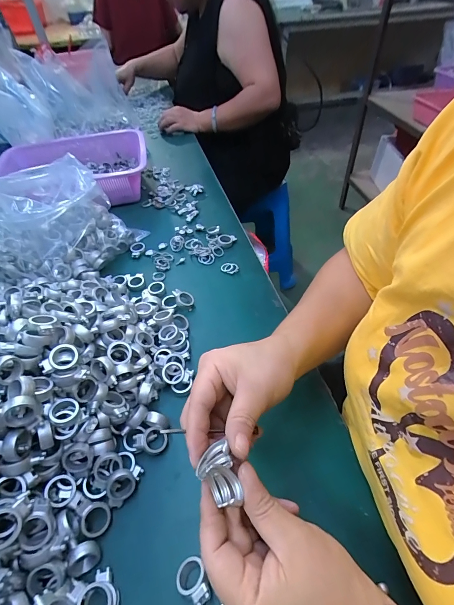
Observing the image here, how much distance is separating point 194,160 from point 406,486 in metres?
0.720

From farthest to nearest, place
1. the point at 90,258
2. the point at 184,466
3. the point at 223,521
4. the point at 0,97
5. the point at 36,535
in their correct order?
1. the point at 0,97
2. the point at 90,258
3. the point at 184,466
4. the point at 36,535
5. the point at 223,521

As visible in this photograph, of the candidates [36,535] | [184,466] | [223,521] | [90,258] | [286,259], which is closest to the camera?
[223,521]

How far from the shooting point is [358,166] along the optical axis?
203.4 cm

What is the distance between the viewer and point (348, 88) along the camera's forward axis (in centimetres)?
231.9

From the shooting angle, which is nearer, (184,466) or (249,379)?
(249,379)

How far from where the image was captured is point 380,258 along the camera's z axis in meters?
0.288

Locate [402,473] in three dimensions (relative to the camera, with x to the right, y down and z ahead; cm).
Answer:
(11.7, 11.4, 21.1)

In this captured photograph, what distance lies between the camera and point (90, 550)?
265 mm

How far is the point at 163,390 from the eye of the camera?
14.68 inches

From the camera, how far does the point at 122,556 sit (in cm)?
27.7

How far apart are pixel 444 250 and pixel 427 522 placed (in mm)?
162

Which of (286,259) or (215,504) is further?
(286,259)

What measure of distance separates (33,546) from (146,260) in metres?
0.389

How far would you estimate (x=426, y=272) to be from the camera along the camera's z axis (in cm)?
19.9

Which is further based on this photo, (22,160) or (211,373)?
(22,160)

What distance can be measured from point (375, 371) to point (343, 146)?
206.3cm

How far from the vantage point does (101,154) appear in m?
0.709

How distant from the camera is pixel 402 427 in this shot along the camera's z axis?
0.215 metres

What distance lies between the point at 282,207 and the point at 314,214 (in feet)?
2.092

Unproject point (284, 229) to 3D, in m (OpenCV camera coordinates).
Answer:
(0.222, -0.284, 1.239)

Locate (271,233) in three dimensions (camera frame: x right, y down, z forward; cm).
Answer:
(22.8, -35.2, 162.4)

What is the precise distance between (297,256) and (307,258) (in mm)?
55
